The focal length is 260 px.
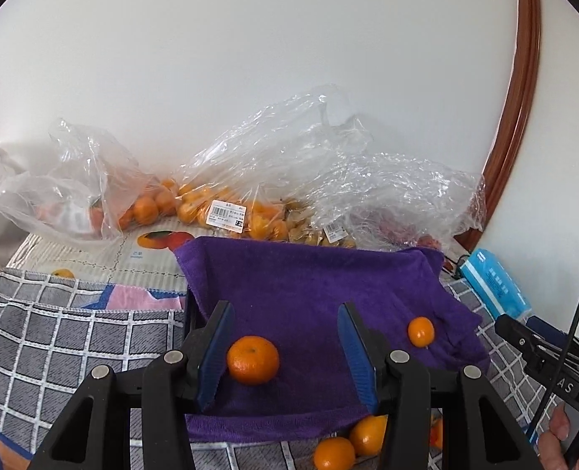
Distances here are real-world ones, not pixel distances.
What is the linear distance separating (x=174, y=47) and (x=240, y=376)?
17.18 inches

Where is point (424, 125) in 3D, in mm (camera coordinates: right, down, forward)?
(279, -228, 445)

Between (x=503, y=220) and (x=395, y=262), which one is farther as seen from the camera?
(x=503, y=220)

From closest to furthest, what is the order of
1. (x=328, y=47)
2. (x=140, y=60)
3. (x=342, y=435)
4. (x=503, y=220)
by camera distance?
(x=342, y=435) < (x=140, y=60) < (x=328, y=47) < (x=503, y=220)

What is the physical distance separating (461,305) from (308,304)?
21.3cm

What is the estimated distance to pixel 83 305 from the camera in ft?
0.632

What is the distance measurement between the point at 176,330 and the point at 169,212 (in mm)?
206

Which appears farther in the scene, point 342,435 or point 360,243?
point 360,243

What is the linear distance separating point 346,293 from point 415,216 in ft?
0.562

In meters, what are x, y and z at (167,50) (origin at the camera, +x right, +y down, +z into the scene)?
(-0.185, -0.286, 0.288)

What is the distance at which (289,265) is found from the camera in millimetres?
312

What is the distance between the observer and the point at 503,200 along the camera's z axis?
51.2 cm

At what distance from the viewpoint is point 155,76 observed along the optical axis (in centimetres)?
30.6

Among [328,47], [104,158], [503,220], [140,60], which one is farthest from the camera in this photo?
[503,220]

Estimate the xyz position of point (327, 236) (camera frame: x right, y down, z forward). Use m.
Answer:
(0.055, 0.002, 0.368)

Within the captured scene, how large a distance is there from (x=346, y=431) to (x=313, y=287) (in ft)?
0.573

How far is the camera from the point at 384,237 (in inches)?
15.63

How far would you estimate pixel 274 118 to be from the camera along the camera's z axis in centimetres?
32.1

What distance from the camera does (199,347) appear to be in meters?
0.078

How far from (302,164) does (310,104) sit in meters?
0.100

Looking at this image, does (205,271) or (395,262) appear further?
(395,262)

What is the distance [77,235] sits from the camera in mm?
266

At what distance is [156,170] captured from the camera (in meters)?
0.385
